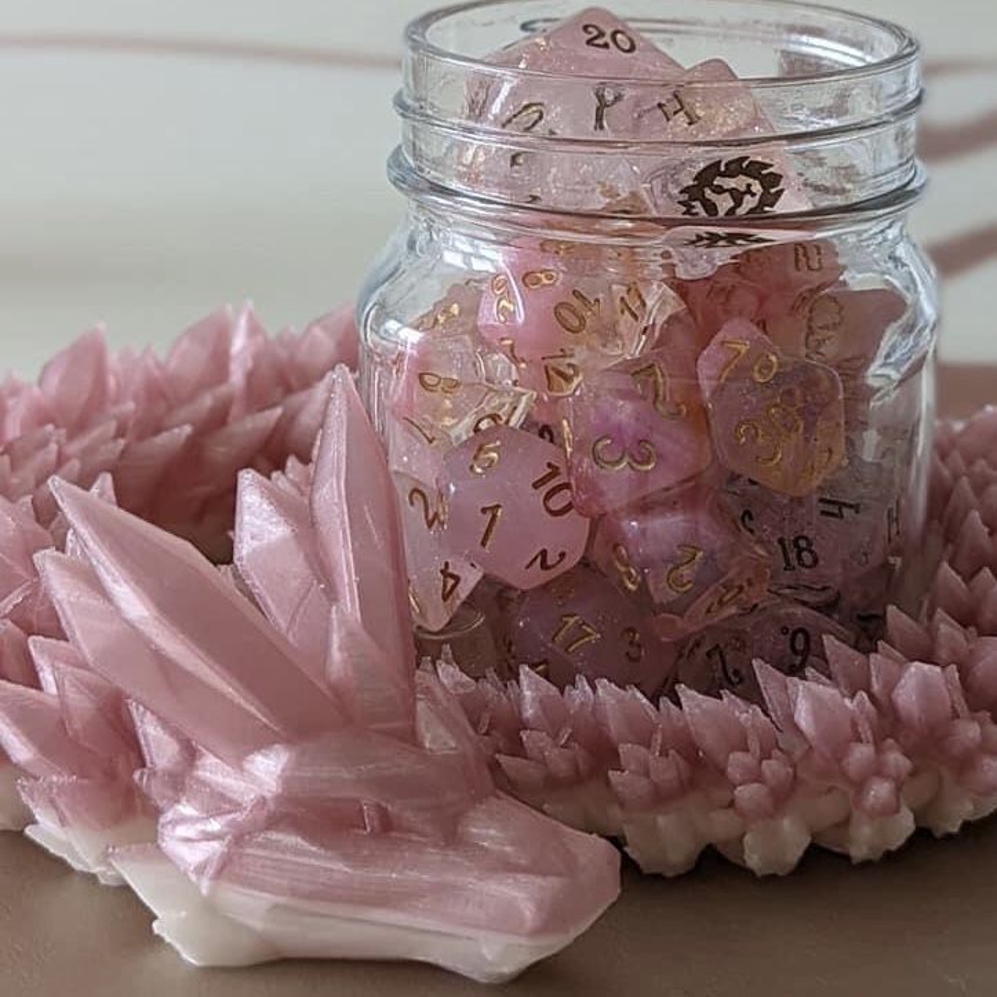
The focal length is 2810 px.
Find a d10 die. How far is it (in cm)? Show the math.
Position in the image: (753, 643)
Edge pixels: (676, 672), (840, 625)
Size in pixels = √((840 - 676)² + (672 - 625)²) = 171 px
Physical size ≈ 2.3 cm
Depth = focal length · physical size / size in pixels = 2810 · 2.3 / 171 = 37.8 cm
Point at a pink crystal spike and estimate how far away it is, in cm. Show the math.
Position in the image: (360, 527)
Edge pixels: (335, 373), (399, 673)
Size in pixels = √((399 - 335)² + (673 - 373)²) = 307 px
Physical size ≈ 3.8 cm
Depth = focal length · physical size / size in pixels = 2810 · 3.8 / 307 = 34.8 cm
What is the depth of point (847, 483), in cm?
38.4
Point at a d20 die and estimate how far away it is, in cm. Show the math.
Position in the image: (564, 113)
Edge pixels: (515, 196), (619, 22)
Size in pixels = √((619 - 515)² + (196 - 22)²) = 203 px
Physical size ≈ 2.7 cm
Depth = focal length · physical size / size in pixels = 2810 · 2.7 / 203 = 37.4 cm
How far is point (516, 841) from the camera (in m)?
0.335
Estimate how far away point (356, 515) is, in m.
0.348
